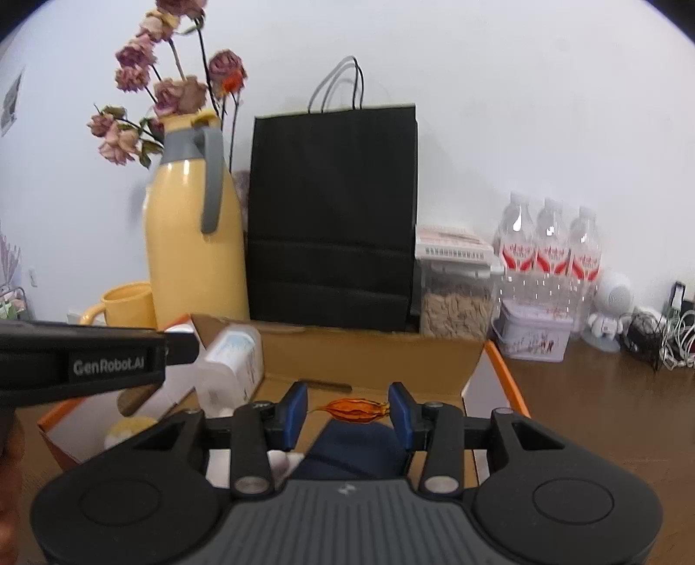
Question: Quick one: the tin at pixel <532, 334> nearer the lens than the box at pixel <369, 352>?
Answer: nope

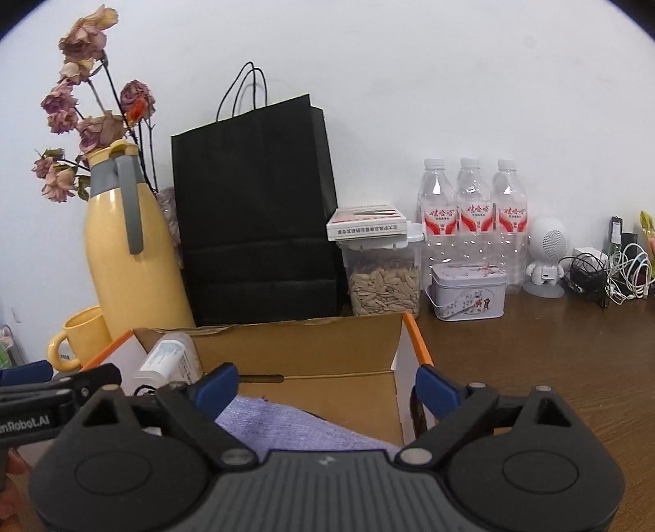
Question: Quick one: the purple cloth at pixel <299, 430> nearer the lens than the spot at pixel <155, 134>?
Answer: yep

